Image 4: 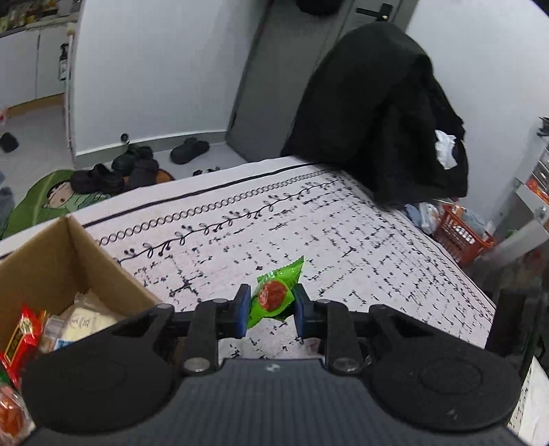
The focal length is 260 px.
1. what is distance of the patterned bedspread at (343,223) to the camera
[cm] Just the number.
36.4
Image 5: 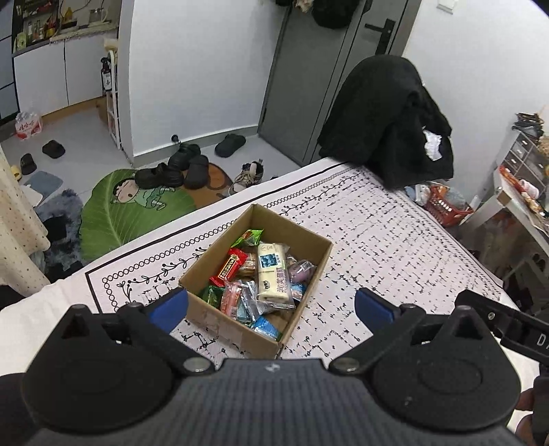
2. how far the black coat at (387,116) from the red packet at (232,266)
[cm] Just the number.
54.9
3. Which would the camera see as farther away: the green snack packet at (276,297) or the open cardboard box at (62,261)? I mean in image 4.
open cardboard box
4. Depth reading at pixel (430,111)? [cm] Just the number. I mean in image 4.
39.5
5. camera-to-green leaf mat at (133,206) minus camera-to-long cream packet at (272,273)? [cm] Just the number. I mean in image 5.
65.6
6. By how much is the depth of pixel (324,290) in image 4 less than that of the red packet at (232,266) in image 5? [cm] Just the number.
10.9
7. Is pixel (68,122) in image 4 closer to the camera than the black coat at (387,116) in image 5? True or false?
false
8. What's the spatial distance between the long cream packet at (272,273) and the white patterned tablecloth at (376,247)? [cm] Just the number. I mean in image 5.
28.0
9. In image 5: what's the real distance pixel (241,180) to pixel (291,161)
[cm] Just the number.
48.1
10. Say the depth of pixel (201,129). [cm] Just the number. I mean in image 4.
129.2
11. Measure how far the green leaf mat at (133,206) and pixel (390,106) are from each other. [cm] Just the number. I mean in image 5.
105.7
